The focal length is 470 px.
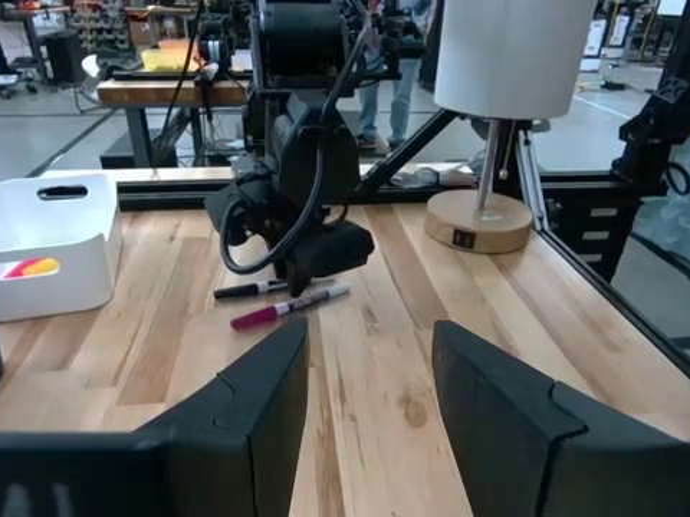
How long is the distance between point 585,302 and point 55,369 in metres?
0.528

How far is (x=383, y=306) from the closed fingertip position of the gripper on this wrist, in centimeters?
38.7

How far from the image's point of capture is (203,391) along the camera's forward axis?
0.068m

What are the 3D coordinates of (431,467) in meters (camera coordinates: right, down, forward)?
(0.061, 0.148, 0.328)

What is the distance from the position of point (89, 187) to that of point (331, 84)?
0.384m

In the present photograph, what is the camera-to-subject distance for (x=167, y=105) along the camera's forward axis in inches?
62.71

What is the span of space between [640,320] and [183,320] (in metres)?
0.467

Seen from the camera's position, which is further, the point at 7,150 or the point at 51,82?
the point at 51,82

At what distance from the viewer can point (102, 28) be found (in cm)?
466.7

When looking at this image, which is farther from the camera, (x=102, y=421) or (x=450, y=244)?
(x=450, y=244)

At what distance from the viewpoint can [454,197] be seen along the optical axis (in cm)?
67.8

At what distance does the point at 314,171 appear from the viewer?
1.123 feet

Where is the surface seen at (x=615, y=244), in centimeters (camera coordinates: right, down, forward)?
(46.4, -2.3, 80.1)

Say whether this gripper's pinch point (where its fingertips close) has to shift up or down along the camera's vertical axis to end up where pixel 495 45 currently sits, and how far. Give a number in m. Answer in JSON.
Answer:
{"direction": "up", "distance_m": 0.241}

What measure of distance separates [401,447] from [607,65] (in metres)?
5.684

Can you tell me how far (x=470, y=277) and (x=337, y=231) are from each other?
204mm

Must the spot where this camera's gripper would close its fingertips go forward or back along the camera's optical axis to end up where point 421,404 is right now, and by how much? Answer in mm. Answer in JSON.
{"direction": "forward", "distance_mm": 268}

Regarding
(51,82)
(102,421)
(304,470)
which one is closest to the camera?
(304,470)

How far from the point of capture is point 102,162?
202.7 centimetres

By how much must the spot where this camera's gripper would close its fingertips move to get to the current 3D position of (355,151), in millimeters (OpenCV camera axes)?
(0, -98, 233)

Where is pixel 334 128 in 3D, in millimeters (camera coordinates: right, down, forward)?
(-8, -93, 332)

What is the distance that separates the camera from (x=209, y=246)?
1.958ft

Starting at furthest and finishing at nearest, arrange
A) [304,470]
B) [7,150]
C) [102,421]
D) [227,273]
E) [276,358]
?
[7,150] > [227,273] > [102,421] > [304,470] > [276,358]

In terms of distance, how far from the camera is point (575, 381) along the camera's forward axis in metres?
0.406

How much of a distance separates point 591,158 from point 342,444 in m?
3.350

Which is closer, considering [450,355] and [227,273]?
[450,355]

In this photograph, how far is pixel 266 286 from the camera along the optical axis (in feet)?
1.661
